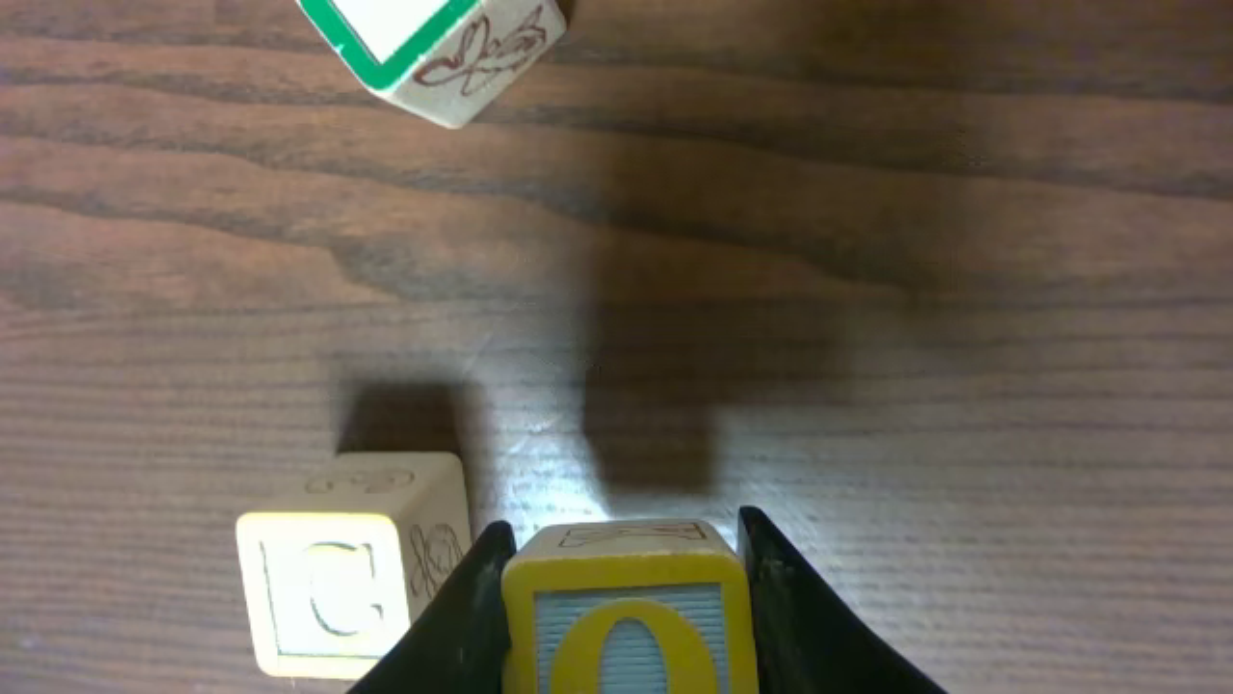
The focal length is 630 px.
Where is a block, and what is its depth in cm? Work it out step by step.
Position in the image: (623, 590)
Edges: (507, 607), (748, 607)
Size in pixels = 748 - 507 = 241 px
True size ≈ 2.9 cm
Distance = focal length × true size / size in pixels = 630 × 2.9 / 241 = 7.6 cm
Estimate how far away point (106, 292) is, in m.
0.135
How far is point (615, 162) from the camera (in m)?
0.116
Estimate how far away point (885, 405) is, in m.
0.116
